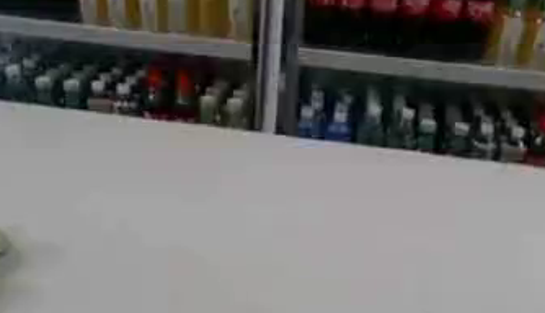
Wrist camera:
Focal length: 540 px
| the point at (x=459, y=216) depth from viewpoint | 0.49 m. |
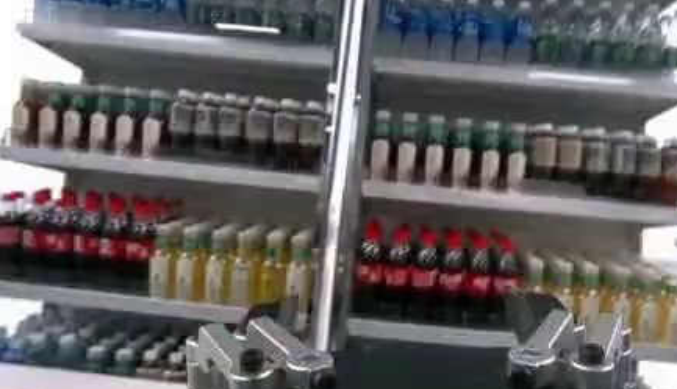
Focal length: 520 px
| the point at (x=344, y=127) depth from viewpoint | 1.26 m. |
